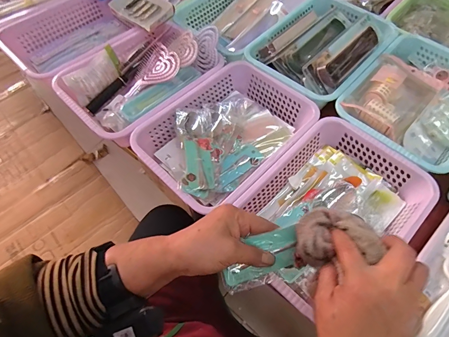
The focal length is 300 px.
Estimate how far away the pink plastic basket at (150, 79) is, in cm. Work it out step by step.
Opposite edges: (91, 129), (212, 27)
True size: about 37.3 cm
Apparent size = sqrt((212 - 91)^2 + (129 - 27)^2) = 158 px
Depth = focal length * true size / apparent size = 300 * 37.3 / 158 = 70.8 cm
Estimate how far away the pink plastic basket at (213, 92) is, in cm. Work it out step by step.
Opposite edges: (168, 187), (280, 81)
True size: about 32.4 cm
Apparent size = sqrt((280 - 168)^2 + (187 - 81)^2) = 154 px
Depth = focal length * true size / apparent size = 300 * 32.4 / 154 = 63.1 cm
